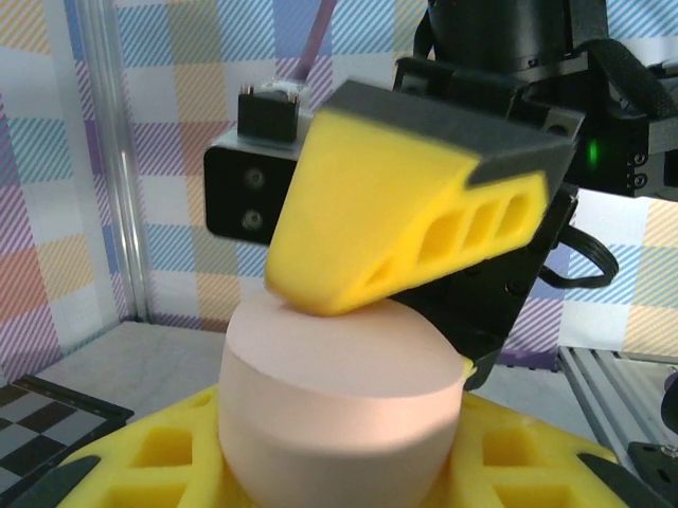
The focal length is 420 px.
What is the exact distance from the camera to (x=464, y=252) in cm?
8.3

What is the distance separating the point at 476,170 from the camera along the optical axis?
7.0 cm

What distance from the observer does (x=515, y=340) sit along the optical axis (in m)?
0.65

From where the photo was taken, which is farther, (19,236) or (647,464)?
(19,236)

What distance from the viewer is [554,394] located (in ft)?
1.70

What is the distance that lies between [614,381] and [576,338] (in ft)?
0.31

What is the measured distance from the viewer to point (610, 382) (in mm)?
545

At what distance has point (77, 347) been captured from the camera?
26.59 inches

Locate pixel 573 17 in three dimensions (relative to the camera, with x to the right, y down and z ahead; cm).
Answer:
(10.0, -9.9, 17.1)

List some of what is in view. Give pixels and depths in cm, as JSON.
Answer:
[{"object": "case", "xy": [339, 392], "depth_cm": 5.3}]

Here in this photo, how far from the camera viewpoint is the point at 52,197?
0.62 m

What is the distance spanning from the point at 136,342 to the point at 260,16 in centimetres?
53.7

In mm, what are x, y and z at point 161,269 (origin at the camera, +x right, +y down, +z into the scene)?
(-322, 26, 778)

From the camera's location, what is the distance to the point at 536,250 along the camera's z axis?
0.413ft

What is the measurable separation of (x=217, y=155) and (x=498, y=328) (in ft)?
0.39

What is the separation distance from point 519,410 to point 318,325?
501mm

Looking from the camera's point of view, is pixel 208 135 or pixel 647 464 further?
pixel 208 135
